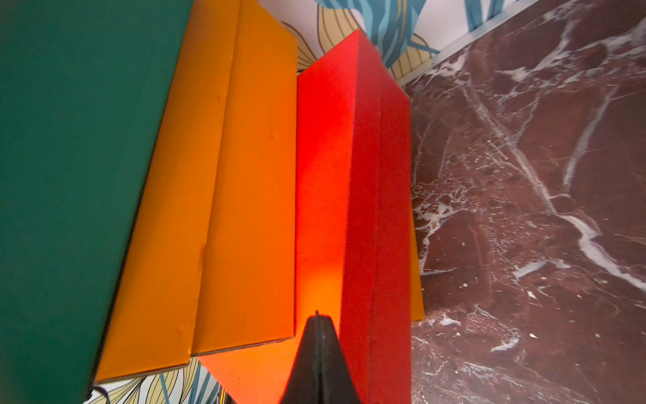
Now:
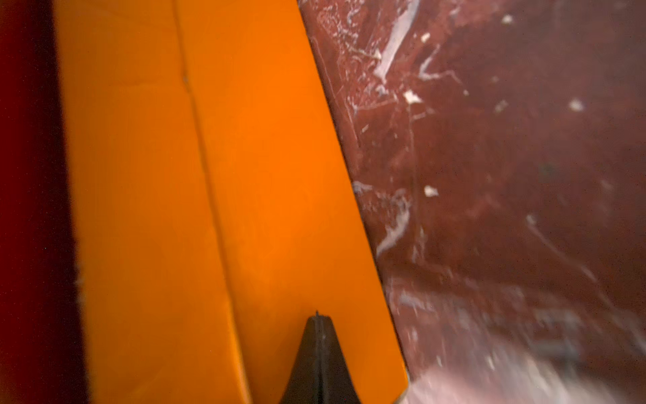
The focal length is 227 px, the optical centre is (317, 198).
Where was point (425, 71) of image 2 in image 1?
[540, 289]
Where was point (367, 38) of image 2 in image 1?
[511, 257]
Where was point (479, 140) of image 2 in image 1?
[561, 327]
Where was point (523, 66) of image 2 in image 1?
[582, 313]
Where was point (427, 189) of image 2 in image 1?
[531, 334]
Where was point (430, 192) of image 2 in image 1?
[532, 336]
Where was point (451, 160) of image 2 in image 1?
[546, 328]
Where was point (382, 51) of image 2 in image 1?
[519, 267]
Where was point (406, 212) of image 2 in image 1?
[516, 339]
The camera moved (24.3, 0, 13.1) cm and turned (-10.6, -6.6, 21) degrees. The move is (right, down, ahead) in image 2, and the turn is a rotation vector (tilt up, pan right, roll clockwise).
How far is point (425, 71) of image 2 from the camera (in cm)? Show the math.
Same point in image 1: (540, 289)
Lens distortion: small, but non-square pixels can throw off triangulation
Depth by eye ≈ 9.7 cm
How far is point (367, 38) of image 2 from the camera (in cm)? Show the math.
Same point in image 1: (511, 257)
Lens distortion: small, but non-square pixels can throw off triangulation
Depth by eye ≈ 11.8 cm
